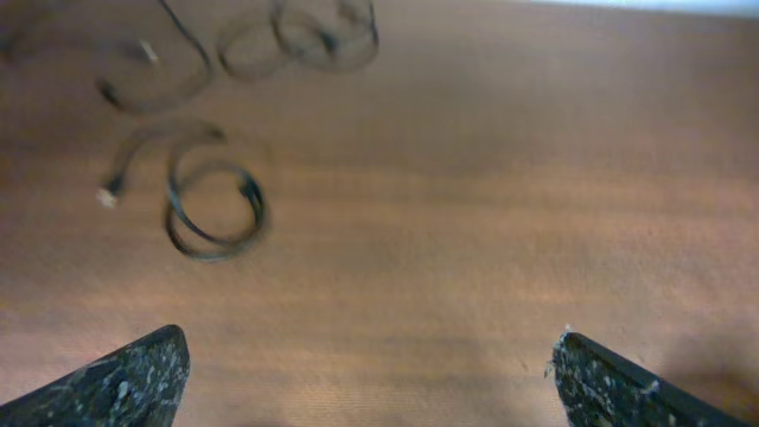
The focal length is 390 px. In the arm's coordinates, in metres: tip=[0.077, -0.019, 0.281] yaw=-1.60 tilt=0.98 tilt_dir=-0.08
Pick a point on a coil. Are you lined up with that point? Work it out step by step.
Coil: at (253, 195)
Spot straight below the gripper: (351, 413)
Gap right in the picture ≈ -0.127 m
Gap up in the picture ≈ 0.228 m
Picture right, in the arm's axes = (cos(yaw), sin(yaw)) = (cos(-1.60), sin(-1.60)) = (-0.029, -1.000)
Picture up, in the arm's axes = (-sin(yaw), cos(yaw)) = (1.000, -0.029)
Move = gap right × picture right + gap up × picture up = -0.127 × (-0.029, -1.000) + 0.228 × (1.000, -0.029) = (0.232, 0.120) m
Goal = tip + move = (0.077, -0.019) + (0.232, 0.120) = (0.309, 0.101) m
Distance to move = √(0.232² + 0.120²) = 0.261 m
Lined up (within 0.02 m)? 0.261 ≥ 0.02, so no
